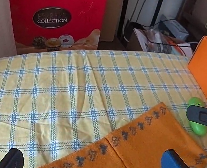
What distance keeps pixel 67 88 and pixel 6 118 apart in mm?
105

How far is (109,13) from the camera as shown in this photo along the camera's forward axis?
60.0 cm

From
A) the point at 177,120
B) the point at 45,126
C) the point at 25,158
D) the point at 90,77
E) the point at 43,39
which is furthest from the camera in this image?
the point at 43,39

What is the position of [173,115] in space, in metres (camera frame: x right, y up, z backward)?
(0.113, -0.048, -0.246)

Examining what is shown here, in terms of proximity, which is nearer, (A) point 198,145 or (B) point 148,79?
(A) point 198,145

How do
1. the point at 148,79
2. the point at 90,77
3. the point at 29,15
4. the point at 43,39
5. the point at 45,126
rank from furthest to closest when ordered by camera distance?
the point at 43,39
the point at 29,15
the point at 148,79
the point at 90,77
the point at 45,126

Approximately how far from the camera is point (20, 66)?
27.4 centimetres

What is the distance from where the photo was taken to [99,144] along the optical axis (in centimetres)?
19.3

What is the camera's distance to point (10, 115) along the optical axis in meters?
0.207

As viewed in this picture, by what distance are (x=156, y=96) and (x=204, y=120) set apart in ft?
0.436

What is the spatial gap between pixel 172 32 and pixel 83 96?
2.789 feet

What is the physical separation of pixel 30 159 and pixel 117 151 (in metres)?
0.108

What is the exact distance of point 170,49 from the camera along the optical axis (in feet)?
2.168

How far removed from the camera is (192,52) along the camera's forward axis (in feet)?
2.438

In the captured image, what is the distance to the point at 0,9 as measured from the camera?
0.986ft

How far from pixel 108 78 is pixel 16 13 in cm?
35.7

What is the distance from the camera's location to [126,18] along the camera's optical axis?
976 mm

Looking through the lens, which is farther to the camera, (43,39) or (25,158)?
(43,39)

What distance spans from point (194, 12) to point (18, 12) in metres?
0.996

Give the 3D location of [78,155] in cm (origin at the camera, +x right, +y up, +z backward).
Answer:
(-2.8, -8.2, -17.7)

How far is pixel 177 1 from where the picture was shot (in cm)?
93.5

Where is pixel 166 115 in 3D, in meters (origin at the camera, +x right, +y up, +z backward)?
(0.099, -0.046, -0.241)

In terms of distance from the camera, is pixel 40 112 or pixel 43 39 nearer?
pixel 40 112
